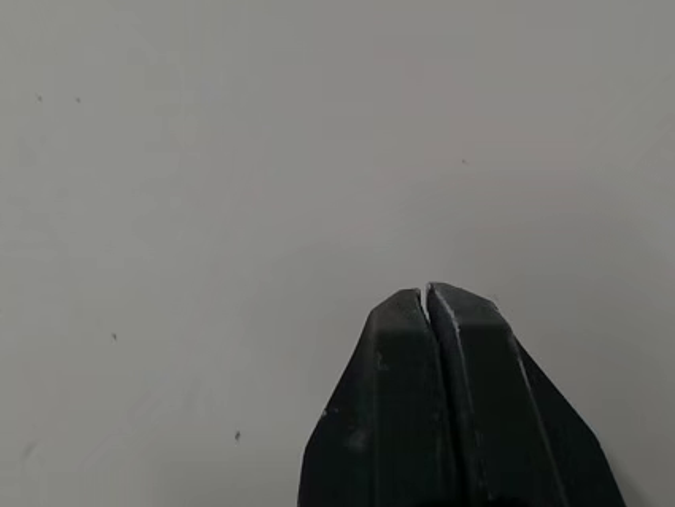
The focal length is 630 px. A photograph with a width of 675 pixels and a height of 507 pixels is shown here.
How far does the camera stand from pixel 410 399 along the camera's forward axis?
6.6 centimetres

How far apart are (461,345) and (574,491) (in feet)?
0.064

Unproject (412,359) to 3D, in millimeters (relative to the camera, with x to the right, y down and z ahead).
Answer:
(8, 12, 71)

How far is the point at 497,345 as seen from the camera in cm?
7.1

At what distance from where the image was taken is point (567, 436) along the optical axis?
0.207 feet

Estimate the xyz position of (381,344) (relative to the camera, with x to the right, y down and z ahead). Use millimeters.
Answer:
(5, 11, 73)

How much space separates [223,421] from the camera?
0.109m

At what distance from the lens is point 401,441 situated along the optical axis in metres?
0.063

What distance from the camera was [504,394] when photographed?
65mm

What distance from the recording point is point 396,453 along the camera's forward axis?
6.2 centimetres

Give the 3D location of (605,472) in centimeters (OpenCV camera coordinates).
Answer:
(2.7, 2.2, 6.1)

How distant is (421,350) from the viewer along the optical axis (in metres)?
0.072

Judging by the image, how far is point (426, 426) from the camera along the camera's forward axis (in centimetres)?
6.4
